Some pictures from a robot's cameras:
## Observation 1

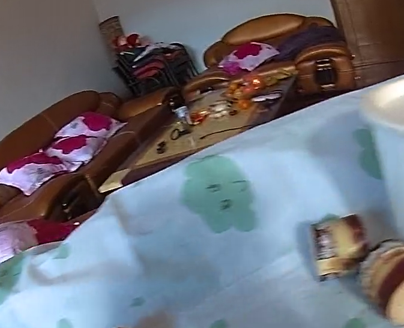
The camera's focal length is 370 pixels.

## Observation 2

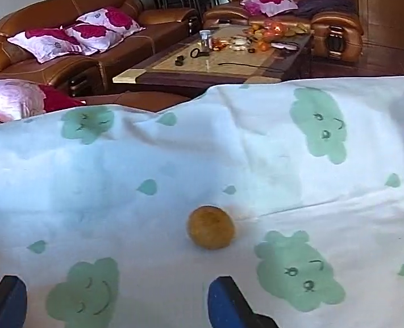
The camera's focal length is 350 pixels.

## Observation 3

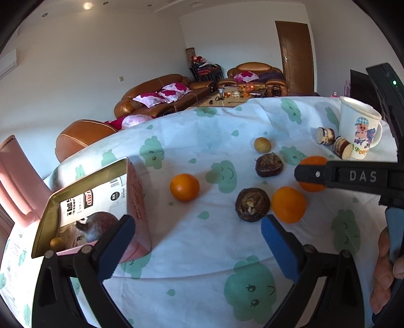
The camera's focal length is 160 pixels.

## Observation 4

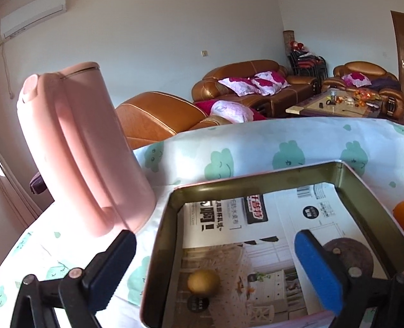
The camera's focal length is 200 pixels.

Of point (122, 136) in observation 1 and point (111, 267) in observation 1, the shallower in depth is point (111, 267) in observation 1.
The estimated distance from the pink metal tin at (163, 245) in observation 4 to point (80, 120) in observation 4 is 15 cm.
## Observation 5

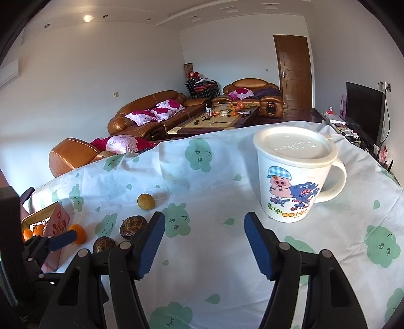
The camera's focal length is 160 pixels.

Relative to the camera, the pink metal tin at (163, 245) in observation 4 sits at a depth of 16 cm.
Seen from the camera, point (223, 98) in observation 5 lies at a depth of 317 cm.
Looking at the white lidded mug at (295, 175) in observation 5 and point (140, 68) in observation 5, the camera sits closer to the white lidded mug at (295, 175) in observation 5.
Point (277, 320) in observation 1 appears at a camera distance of 18 cm.
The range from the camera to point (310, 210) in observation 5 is 17 cm.
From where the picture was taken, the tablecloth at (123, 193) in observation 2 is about 24 cm away.
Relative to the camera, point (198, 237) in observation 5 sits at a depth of 18 cm.
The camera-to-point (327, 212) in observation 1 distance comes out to 23 cm.
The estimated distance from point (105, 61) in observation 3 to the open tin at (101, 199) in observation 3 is 289 cm.
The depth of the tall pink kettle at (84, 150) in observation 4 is 17 cm.
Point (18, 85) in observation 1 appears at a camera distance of 311 cm.
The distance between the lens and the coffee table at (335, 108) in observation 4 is 135 cm.
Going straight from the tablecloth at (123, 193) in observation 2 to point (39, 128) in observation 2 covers 9 cm.
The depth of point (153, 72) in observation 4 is 220 cm.
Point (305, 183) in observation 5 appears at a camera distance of 12 cm.
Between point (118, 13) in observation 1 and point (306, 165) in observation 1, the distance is 471 cm.
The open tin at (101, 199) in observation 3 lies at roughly 23 cm from the camera.
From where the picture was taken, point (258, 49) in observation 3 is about 279 cm away.
